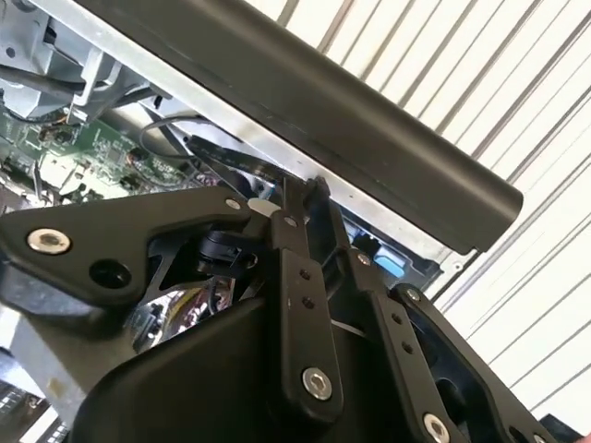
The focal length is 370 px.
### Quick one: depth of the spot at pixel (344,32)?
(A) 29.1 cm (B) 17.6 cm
(A)

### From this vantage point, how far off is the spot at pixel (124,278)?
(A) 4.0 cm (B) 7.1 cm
(B)

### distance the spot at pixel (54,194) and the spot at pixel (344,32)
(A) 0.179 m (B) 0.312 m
(B)

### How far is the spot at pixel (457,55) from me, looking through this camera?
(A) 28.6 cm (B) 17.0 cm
(A)

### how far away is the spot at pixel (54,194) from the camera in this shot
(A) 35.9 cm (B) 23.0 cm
(A)

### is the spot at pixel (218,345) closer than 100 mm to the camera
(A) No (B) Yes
(B)

